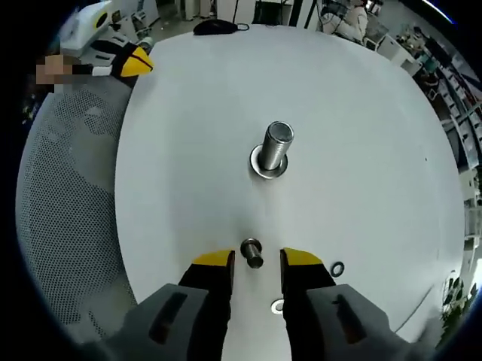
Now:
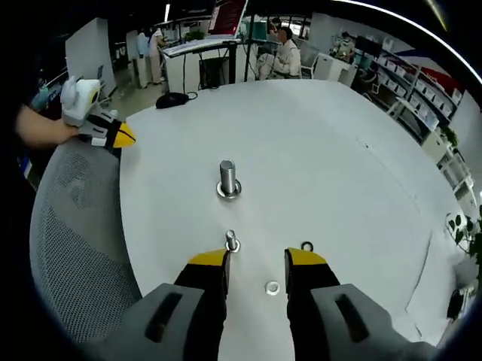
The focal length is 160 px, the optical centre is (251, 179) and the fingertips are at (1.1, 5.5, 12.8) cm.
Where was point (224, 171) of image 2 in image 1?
[273, 140]
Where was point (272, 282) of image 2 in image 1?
[279, 300]
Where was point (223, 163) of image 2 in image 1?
[274, 127]
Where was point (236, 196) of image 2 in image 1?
[275, 177]
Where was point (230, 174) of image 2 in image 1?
[280, 147]
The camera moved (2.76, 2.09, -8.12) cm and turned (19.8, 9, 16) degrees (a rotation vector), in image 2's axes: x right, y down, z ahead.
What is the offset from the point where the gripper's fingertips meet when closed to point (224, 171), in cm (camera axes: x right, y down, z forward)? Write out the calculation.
Match in image 1: (273, 140)
Lens distortion: small
Corrected for the turn = (273, 140) rotated by (-19.8, -9, -16) degrees = (244, 195)
Disparity in y = 195 − 171 = 24 px
Pixels from centre = 195 − 179 = 16 px
Depth = (focal length × move down − pixels from centre × move ahead) / disparity = (160 × 2.09 − 16 × (-8.12)) / 24 = (334.4 − (-129.92)) / 24 = 464.32 / 24 = 19.3 cm
Right of the camera = (x − centre x) × depth / focal length = (224 − 251) × 19.3 / 160 = -3.3 cm
Down from the camera = (y − centre y) × depth / focal length = (171 − 179) × 19.3 / 160 = -1.0 cm
Offset = (right, down, depth) − fingertips = (-3.3, -1.0, 19.3) − (1.1, 5.5, 12.8) = (-4.4, -6.5, 6.5) cm
If I closed now, would that point be between the fingertips? no
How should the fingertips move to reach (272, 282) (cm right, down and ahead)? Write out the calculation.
Match in image 1: (279, 300)
Lens distortion: too large to triangulate
Depth by eye ≈ 17.0 cm
Right of the camera ≈ 2.8 cm
Down from the camera ≈ 12.9 cm
Offset = (right, down, depth) − fingertips = (2.8, 12.9, 17.0) − (1.1, 5.5, 12.8) = (1.7, 7.4, 4.2) cm
If I closed now, would that point be between the fingertips? no
